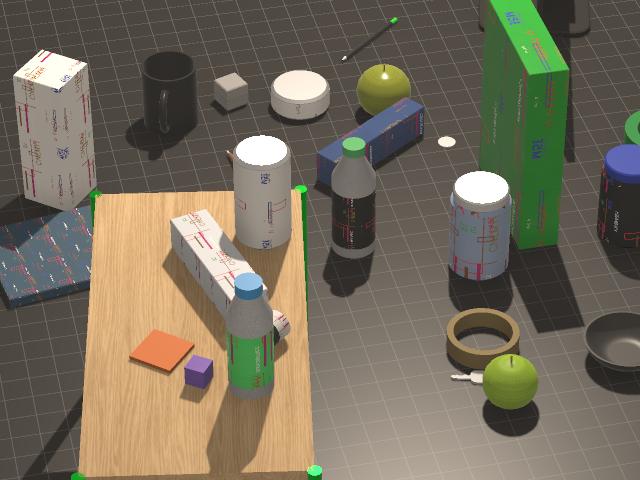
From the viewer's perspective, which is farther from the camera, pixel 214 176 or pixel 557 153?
pixel 214 176

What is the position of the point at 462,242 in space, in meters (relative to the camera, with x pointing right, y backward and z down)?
(0.187, -3.153, 0.003)

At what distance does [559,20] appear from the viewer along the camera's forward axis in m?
3.671

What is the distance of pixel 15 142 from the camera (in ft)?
11.295

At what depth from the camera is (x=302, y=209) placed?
290.5 cm

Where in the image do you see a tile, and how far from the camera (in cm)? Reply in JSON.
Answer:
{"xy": [162, 351], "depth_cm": 265.3}

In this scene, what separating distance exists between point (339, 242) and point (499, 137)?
262 millimetres

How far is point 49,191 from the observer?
130.13 inches

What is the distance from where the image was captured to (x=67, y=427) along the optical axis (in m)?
2.966

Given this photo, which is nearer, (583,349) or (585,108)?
(583,349)

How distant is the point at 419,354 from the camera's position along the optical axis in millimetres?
3071

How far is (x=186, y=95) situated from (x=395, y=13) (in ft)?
1.454

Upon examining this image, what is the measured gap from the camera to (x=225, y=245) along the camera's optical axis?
2.742m

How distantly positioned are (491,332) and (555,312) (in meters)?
0.095

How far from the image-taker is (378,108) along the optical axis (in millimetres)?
3450

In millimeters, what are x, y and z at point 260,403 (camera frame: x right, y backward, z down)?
(-64, -2591, 176)

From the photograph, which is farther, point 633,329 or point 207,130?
point 207,130

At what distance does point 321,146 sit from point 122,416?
3.081 ft
